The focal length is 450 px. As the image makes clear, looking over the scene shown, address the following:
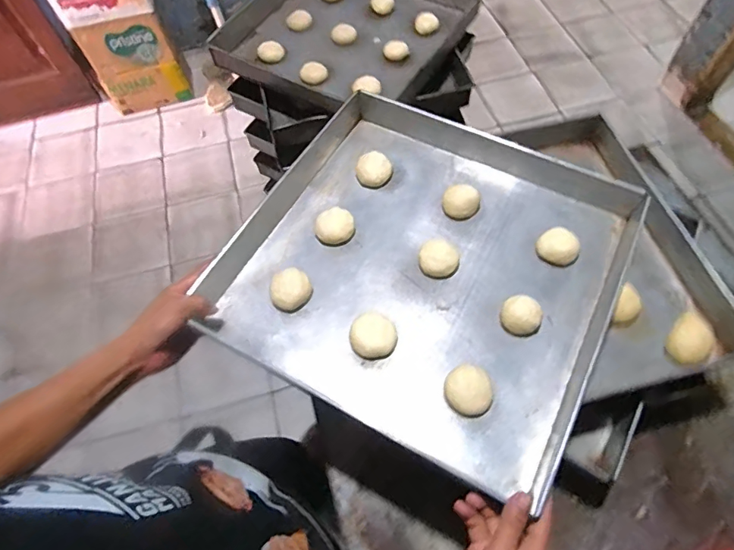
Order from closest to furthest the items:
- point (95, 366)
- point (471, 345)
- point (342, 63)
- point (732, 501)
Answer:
point (95, 366) → point (471, 345) → point (732, 501) → point (342, 63)

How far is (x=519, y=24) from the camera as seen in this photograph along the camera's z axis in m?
2.322

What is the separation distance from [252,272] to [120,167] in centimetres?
181.4

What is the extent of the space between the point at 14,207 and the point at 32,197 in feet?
0.281

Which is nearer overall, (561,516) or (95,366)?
(95,366)

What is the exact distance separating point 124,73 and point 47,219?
2.377 ft

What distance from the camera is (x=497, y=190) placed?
691 mm

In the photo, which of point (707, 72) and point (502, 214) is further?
point (707, 72)

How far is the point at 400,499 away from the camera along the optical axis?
2.180ft

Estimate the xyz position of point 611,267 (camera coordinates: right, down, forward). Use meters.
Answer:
(0.334, -0.011, 0.620)

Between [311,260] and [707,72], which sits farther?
[707,72]

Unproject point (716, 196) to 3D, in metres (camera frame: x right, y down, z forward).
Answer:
(1.406, -0.316, 1.829)

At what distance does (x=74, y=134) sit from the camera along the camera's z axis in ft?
6.895

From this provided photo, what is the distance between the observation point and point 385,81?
1.010m

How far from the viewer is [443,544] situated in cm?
62.5

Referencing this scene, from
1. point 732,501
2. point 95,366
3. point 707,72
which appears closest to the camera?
point 95,366

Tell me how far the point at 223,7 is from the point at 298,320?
6.456 ft

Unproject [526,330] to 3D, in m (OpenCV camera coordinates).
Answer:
(0.200, 0.070, 0.568)

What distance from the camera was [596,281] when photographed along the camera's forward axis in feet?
2.005

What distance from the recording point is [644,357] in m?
0.607

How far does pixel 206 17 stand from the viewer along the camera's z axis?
6.638 ft

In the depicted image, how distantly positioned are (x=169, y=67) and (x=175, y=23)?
0.607 feet

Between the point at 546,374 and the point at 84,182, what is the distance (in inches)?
86.26
